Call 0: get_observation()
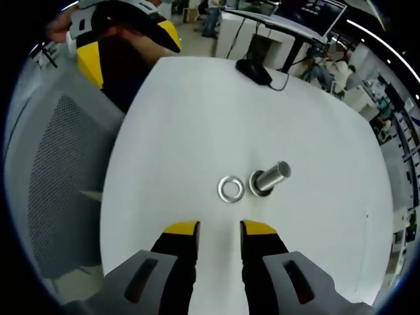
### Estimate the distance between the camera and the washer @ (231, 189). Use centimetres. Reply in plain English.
Along the camera's viewing axis, the washer @ (231, 189) is 18.0cm out.

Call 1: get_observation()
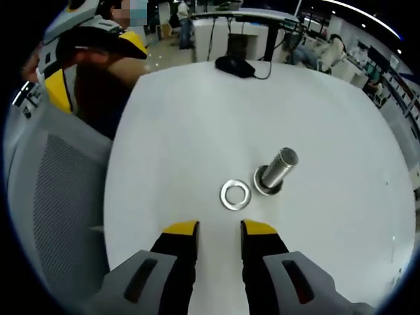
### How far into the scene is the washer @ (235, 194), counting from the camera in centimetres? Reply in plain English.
The image puts the washer @ (235, 194) at a depth of 15.5cm.

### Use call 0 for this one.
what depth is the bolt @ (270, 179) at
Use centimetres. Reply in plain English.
Along the camera's viewing axis, the bolt @ (270, 179) is 14.1cm out.

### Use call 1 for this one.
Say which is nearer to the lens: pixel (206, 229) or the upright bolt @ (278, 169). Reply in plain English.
For pixel (206, 229) versus the upright bolt @ (278, 169), closer to the camera is the upright bolt @ (278, 169).

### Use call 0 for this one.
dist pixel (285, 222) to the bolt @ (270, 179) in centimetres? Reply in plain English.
Going straight from pixel (285, 222) to the bolt @ (270, 179) covers 8.3cm.

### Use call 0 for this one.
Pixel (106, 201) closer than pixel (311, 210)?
yes

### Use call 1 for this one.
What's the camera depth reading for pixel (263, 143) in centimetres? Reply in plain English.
Seen from the camera, pixel (263, 143) lies at a depth of 18.9cm.

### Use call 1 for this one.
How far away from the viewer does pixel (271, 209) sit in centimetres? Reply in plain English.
The distance between the lens and pixel (271, 209) is 14.4cm.

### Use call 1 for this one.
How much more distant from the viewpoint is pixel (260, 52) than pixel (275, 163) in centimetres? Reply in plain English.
Behind pixel (275, 163), at a greater camera distance, sits pixel (260, 52), by 129.8cm.

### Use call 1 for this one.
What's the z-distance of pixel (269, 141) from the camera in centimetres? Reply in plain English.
The depth of pixel (269, 141) is 19.1cm.

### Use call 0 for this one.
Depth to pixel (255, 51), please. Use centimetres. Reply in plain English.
Pixel (255, 51) lies at roughly 167.4cm from the camera.

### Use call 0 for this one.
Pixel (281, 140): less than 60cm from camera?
yes

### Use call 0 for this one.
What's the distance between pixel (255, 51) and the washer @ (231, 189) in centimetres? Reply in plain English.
The segment joining pixel (255, 51) and the washer @ (231, 189) has a length of 241.8cm.

